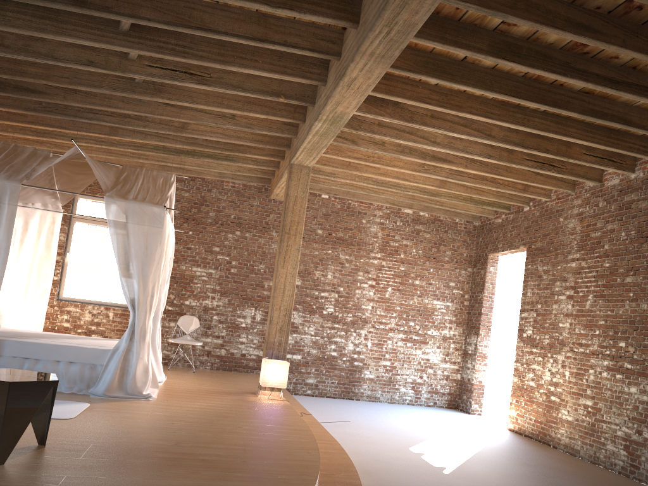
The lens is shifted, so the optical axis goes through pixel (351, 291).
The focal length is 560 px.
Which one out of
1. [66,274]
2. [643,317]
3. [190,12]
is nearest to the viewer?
[190,12]

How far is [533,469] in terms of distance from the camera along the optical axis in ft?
20.7

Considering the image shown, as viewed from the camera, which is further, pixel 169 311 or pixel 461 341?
pixel 461 341

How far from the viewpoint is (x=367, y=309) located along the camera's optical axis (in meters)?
10.5

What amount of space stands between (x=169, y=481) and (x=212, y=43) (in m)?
3.91

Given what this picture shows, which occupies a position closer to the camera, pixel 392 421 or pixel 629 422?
pixel 629 422

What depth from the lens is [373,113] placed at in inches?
244

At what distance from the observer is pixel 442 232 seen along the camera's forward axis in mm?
10886

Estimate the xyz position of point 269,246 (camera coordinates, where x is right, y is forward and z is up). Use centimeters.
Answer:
(-147, 1001, 80)

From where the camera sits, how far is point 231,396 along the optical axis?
6.97 m

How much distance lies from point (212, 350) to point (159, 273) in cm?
370

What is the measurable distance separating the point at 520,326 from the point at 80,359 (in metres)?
6.46

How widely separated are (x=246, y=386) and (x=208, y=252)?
2.85 metres

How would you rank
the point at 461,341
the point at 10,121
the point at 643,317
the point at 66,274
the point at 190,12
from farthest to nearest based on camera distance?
the point at 461,341, the point at 66,274, the point at 10,121, the point at 643,317, the point at 190,12

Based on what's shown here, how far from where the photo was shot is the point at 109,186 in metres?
6.32

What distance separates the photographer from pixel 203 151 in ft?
28.1

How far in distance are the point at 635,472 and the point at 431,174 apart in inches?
186

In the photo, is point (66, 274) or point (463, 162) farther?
point (66, 274)

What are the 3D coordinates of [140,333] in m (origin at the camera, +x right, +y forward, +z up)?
(-2.32, 6.13, -0.46)

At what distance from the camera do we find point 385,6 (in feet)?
11.8

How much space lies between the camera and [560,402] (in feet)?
25.7

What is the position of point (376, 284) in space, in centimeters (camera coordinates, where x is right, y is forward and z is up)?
(46, 1051, 13)

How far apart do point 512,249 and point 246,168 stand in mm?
4751
